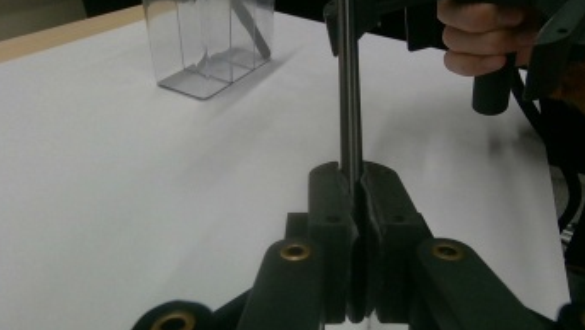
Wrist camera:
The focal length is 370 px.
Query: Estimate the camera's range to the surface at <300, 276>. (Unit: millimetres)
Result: 65 millimetres.
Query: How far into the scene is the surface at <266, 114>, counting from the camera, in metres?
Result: 0.332 metres.
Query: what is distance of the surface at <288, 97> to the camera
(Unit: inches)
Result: 14.2 inches.
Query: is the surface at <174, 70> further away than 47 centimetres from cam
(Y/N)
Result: N.
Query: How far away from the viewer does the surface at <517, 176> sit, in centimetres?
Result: 29.1 centimetres.
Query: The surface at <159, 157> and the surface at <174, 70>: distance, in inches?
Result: 4.2 inches.
